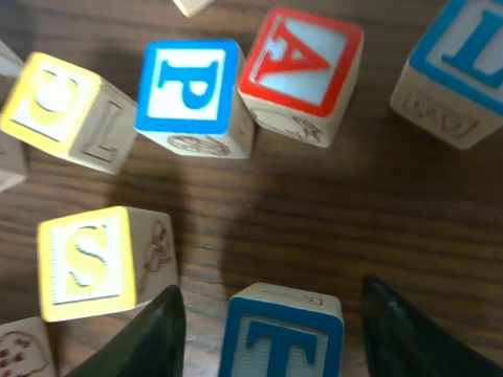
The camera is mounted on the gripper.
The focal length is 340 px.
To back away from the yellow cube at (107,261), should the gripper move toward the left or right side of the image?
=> Right
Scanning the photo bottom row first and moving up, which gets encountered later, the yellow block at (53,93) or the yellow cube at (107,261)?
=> The yellow block
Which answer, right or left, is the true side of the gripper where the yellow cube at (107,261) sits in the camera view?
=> Left
